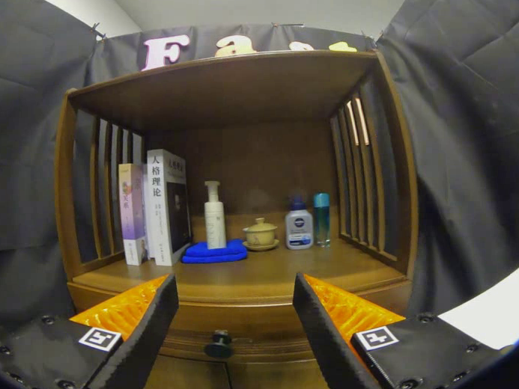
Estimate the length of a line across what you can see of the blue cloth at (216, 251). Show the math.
Physical size: about 12.9 cm
Edge pixels: (184, 254), (246, 249)
Size in the image = sqrt((246 - 184)^2 + (254 - 249)^2) = 62 px
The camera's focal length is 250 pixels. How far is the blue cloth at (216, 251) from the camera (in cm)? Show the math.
Distance = focal length * physical size / size in the image = 250 * 12.9 / 62 = 52.0 cm
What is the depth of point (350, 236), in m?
0.550
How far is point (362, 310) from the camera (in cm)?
8.9
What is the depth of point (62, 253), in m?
0.323
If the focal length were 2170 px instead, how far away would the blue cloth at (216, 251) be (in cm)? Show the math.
Distance = focal length * physical size / size in the image = 2170 * 12.9 / 62 = 451.5 cm
